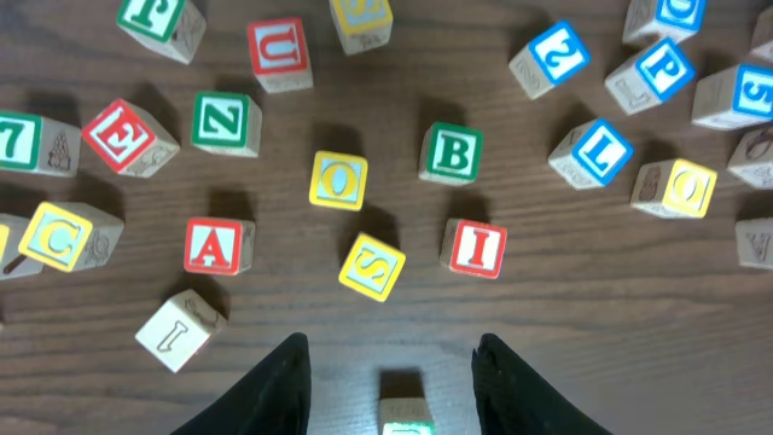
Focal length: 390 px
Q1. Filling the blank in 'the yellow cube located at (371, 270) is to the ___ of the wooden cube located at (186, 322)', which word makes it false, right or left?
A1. left

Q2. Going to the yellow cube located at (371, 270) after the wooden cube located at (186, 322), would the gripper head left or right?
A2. right

